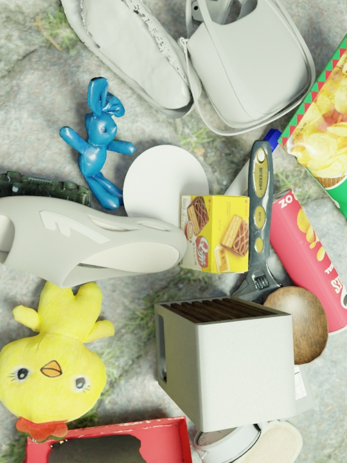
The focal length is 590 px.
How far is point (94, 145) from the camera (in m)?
0.743
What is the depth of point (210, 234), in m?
0.788
